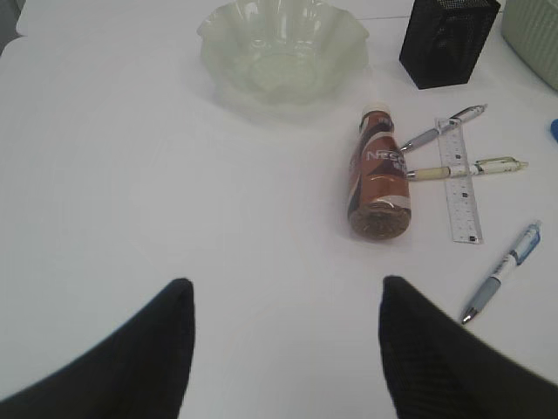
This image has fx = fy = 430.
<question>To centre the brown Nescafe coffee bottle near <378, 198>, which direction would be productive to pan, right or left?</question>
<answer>Right</answer>
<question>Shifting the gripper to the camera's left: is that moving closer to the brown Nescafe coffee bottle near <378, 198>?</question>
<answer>No</answer>
